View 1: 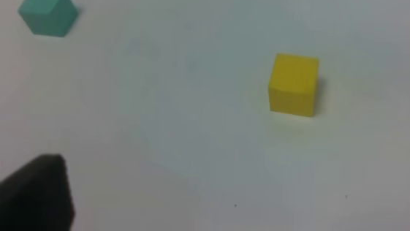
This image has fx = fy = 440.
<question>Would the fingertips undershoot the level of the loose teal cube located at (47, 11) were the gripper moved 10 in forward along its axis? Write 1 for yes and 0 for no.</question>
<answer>1</answer>
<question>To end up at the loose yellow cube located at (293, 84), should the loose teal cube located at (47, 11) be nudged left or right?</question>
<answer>Right.</answer>
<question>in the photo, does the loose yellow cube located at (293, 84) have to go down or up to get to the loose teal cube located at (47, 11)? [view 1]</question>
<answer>Up.</answer>
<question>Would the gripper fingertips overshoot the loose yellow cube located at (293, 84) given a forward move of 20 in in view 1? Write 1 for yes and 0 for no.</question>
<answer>1</answer>
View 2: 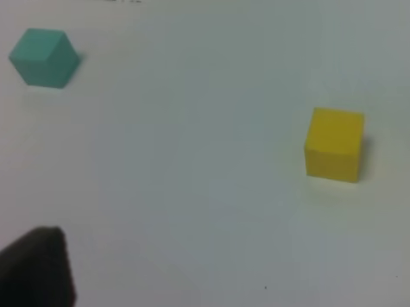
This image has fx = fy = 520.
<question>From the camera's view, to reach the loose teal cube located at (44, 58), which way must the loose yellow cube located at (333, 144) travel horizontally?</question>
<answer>Left.</answer>
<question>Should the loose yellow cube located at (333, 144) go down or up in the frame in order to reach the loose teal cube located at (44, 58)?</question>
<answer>Up.</answer>
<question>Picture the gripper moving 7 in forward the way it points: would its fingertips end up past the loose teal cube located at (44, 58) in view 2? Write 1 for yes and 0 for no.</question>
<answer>0</answer>
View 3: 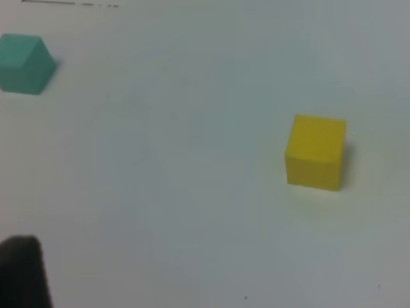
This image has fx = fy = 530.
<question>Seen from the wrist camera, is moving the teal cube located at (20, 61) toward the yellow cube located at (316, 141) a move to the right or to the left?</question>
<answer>Right.</answer>
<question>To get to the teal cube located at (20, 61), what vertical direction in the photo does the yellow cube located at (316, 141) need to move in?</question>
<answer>Up.</answer>
